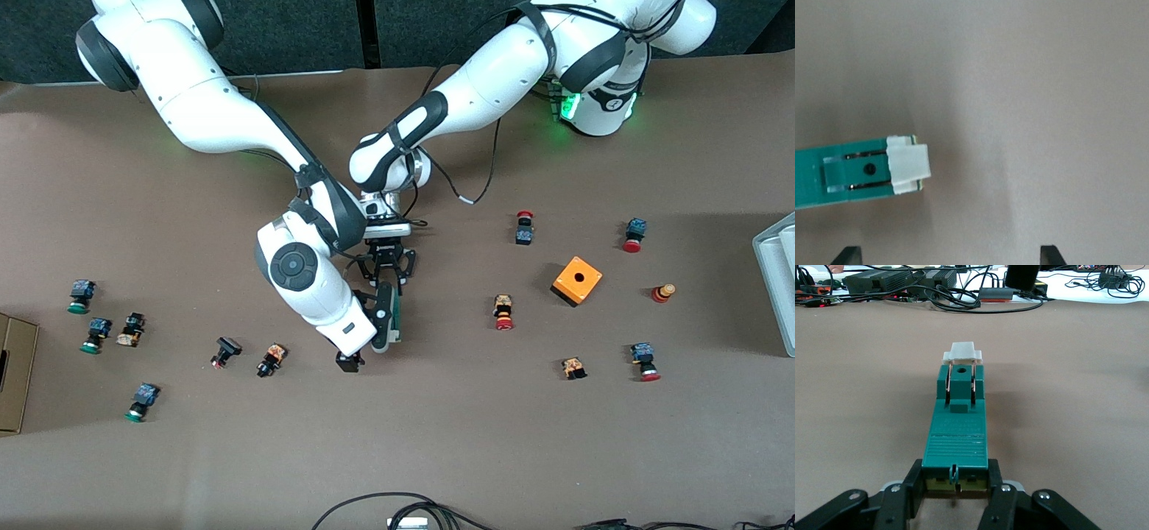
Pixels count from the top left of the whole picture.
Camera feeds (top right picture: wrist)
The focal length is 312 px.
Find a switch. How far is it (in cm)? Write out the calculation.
Position in the image: (816, 176)
Opposite edges: (836, 145), (844, 202)
Apparent size = √((844 - 836)² + (202 - 145)²) = 58 px
Physical size ≈ 4.2 cm
Depth = focal length · physical size / apparent size = 312 · 4.2 / 58 = 22.6 cm
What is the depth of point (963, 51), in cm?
26.7
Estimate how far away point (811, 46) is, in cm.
26.0
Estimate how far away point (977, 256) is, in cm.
26.2
